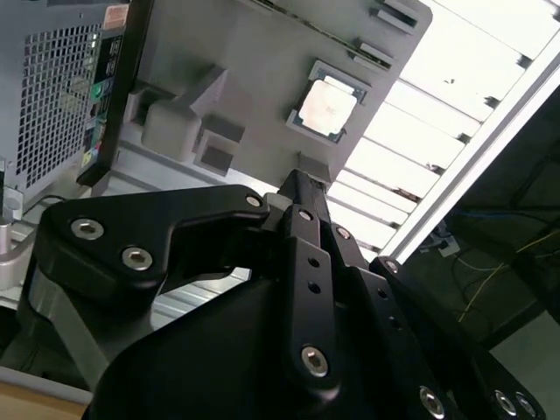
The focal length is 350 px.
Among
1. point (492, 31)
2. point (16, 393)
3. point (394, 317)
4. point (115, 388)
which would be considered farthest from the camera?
point (16, 393)

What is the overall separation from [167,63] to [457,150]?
29.5 cm

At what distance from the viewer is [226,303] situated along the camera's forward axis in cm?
7.7

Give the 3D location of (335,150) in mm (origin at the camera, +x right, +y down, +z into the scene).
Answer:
(57, -58, 350)

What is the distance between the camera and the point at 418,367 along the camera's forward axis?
0.238ft

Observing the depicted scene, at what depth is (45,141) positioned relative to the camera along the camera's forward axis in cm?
24.1

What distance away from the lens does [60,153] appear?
0.271 meters

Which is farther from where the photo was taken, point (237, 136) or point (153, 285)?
point (237, 136)

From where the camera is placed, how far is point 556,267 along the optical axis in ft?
4.707

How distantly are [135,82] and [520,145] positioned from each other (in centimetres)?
125.7

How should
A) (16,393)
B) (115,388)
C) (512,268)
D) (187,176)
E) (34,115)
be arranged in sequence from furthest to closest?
(512,268) > (16,393) > (187,176) > (34,115) > (115,388)

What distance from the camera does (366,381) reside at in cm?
7.2

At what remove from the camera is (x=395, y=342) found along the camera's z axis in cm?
7.6

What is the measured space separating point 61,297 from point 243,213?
5.3cm

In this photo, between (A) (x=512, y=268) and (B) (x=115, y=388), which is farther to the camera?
(A) (x=512, y=268)

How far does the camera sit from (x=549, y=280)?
1474 millimetres

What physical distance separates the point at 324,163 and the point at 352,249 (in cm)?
24.7

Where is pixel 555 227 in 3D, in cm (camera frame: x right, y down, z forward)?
(106.8, 7.6, 132.2)

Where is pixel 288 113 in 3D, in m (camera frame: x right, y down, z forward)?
(0.009, -0.091, 0.331)

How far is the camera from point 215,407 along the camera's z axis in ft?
0.182

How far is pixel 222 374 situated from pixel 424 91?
1.089 feet
